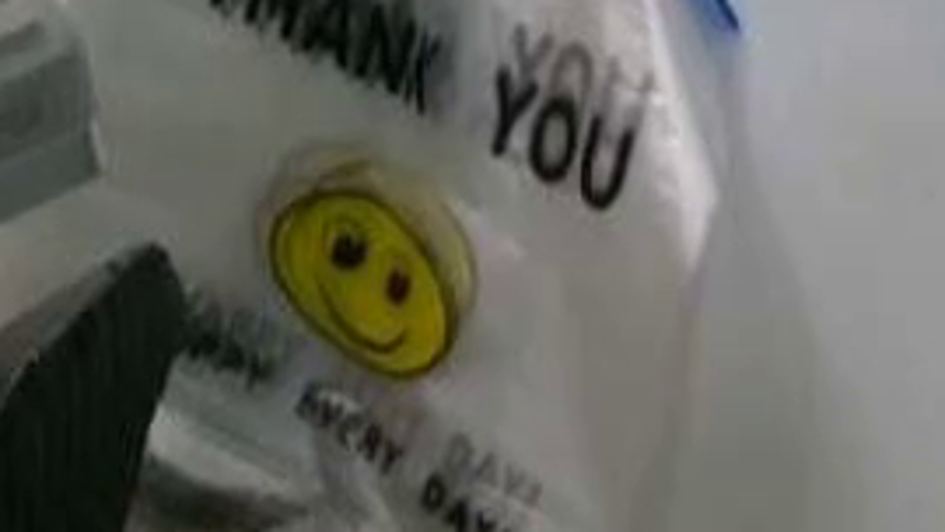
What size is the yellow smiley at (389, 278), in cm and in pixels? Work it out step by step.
Physical size ≈ 9.5 cm
Edge pixels: (305, 194), (451, 340)
Size in pixels = √((451 - 305)² + (340 - 194)²) = 206 px
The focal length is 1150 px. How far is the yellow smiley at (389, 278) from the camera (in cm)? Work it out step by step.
Depth = focal length · physical size / size in pixels = 1150 · 9.5 / 206 = 53.0 cm
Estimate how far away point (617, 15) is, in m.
0.510
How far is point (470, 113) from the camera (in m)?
0.545
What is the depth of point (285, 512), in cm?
57.1
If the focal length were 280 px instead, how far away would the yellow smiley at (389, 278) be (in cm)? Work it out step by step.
Depth = focal length · physical size / size in pixels = 280 · 9.5 / 206 = 12.9 cm
